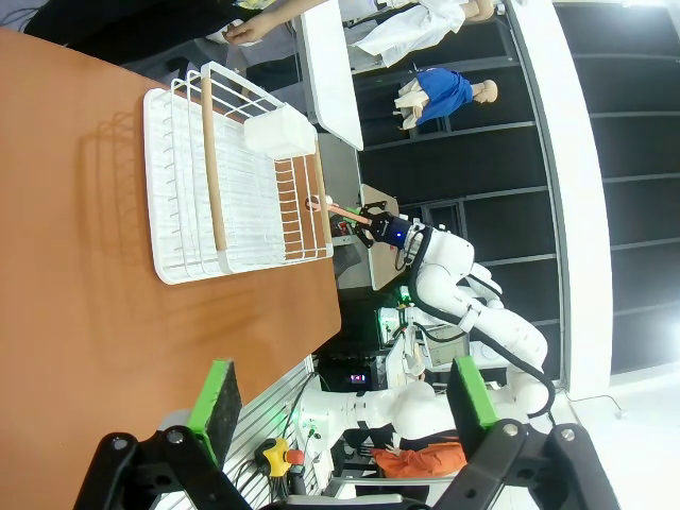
Distance of pixel column 598, row 288 relative to pixel column 533, row 300? Answer in feet. Return JSON.
Answer:
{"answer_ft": 2.2}
Distance of pixel column 640, row 459 relative to pixel column 205, row 226? Answer in feet. Return JSON.
Answer:
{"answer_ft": 10.6}
Distance of pixel column 634, row 341 relative to pixel column 395, row 231? Answer in feet. Return JSON.
Answer:
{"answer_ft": 12.0}
Which object, pixel column 395, row 231 or pixel column 533, row 300, has more distance to the camera? Return JSON.
Answer:
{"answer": "pixel column 533, row 300"}
